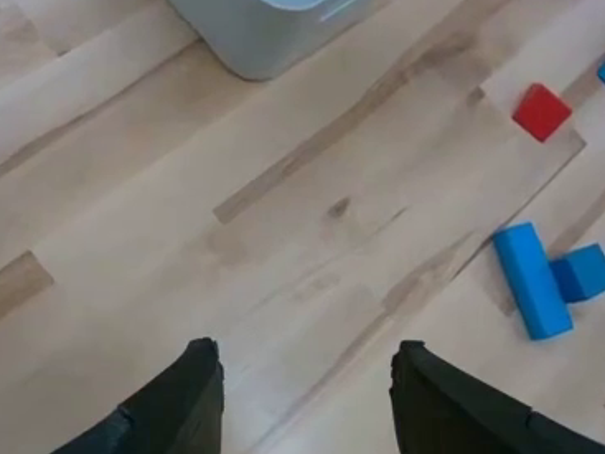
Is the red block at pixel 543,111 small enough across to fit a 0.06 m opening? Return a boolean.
true
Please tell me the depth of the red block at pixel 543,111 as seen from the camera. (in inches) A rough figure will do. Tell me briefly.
Looking through the camera, the red block at pixel 543,111 is about 15 in away.
